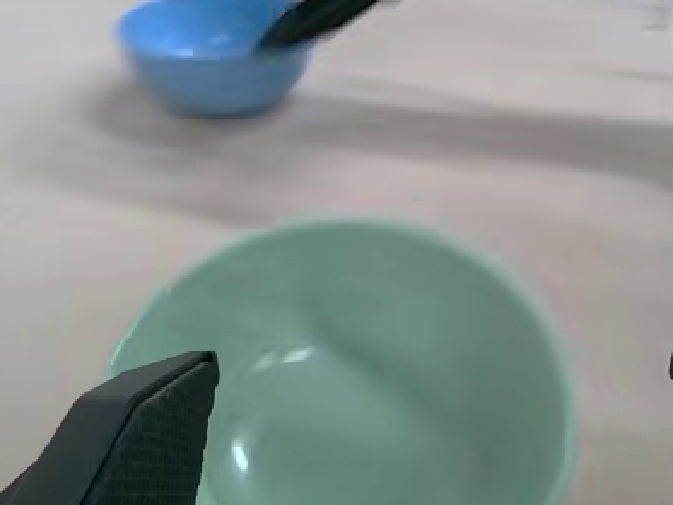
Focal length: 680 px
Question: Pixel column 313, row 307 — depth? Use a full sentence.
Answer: Pixel column 313, row 307 has a depth from the camera of 253 millimetres.

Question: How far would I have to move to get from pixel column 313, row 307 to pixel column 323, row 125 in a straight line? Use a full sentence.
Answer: The distance from pixel column 313, row 307 to pixel column 323, row 125 is 219 millimetres.

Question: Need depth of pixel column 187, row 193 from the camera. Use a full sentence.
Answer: The camera is separated from pixel column 187, row 193 by 390 millimetres.

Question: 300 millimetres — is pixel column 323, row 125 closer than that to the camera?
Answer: No

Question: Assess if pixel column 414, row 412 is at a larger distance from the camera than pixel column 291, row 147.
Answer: No

